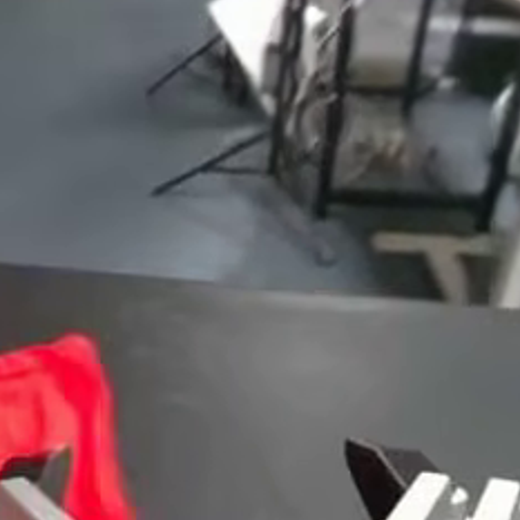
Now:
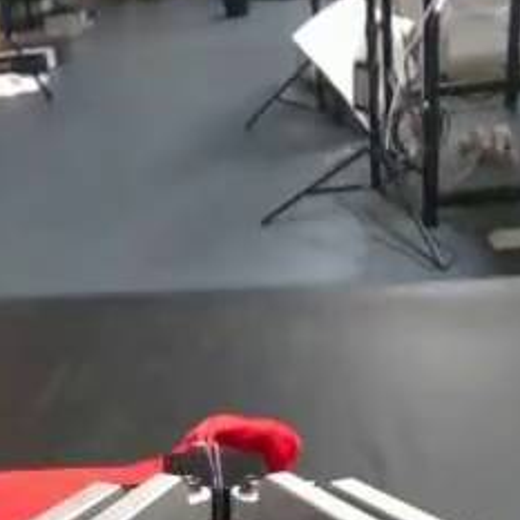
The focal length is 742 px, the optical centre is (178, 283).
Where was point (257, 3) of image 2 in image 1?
out of view
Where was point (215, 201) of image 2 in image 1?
[107, 164]
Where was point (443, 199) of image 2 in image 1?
[334, 195]
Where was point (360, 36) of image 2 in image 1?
[275, 19]
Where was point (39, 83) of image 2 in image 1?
out of view
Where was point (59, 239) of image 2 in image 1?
out of view
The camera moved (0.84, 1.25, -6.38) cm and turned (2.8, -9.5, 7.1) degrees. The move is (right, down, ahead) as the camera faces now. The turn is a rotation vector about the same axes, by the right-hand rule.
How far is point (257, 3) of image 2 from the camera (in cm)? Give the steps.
Match in image 1: out of view, so can't triangulate
Depth ≈ 570.7 cm
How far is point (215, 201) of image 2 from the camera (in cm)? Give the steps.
Match in image 1: (107, 164)
Lens distortion: small
With the camera's turn undone = (107, 164) rotated by (-2.8, 9.5, -7.1) degrees = (218, 203)
Shift in x = 218 − 215 = 3 px, too small to triangulate
Depth ≈ 259.1 cm
